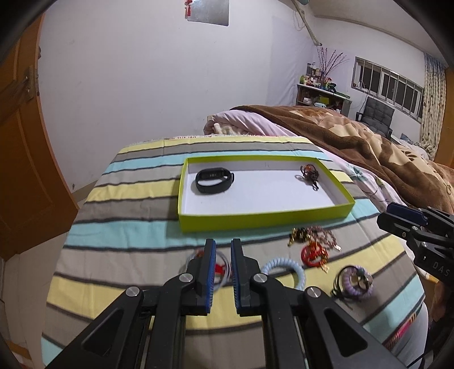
What's the actual width across the black wristband? -> 69 millimeters
Of the black wristband and the striped cloth, which sits deeper in the scene? -> the black wristband
How far off is the striped cloth at (125, 238) from the black wristband at (213, 173)? -> 183 millimeters
